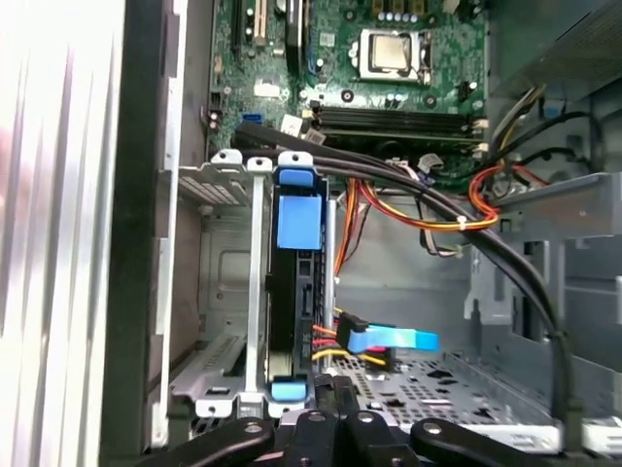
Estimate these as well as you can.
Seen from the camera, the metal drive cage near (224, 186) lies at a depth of 24.1 cm.
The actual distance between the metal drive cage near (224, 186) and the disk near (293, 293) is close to 9.0 cm.
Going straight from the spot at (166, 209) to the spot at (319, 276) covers 8.1 cm.
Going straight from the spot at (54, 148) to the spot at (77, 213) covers 6.3 cm.
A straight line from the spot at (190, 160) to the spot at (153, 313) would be 14.4 cm long.
